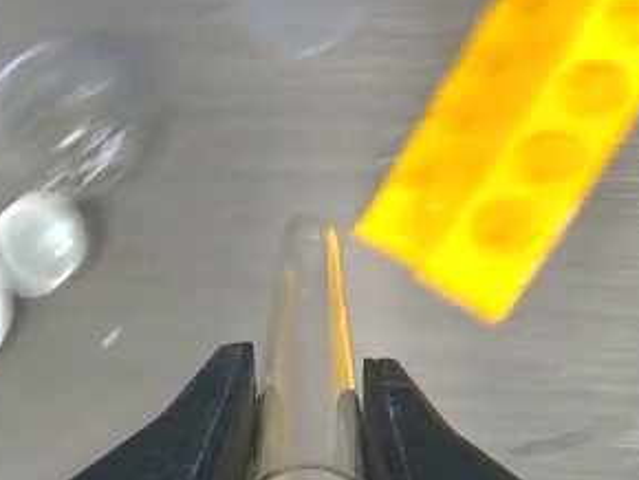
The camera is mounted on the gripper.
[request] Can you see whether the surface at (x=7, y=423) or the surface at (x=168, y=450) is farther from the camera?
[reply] the surface at (x=7, y=423)
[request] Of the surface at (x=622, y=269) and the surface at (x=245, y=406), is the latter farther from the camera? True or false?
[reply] false
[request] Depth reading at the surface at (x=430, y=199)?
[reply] ~424mm
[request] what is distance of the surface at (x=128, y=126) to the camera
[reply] ~455mm
